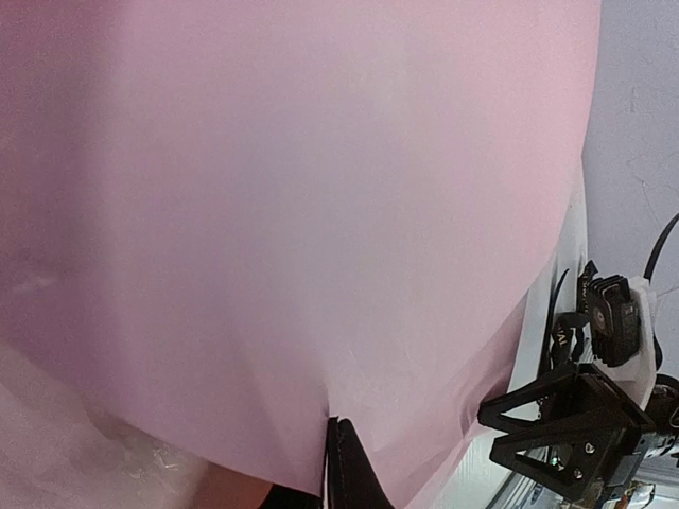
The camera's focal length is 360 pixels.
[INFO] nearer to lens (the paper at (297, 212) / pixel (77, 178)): pixel (77, 178)
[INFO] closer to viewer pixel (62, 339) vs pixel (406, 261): pixel (62, 339)
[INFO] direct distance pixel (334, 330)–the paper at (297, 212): 2.0 inches
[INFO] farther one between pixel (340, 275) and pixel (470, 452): pixel (470, 452)
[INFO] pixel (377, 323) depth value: 6.5 inches
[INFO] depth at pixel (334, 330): 5.9 inches
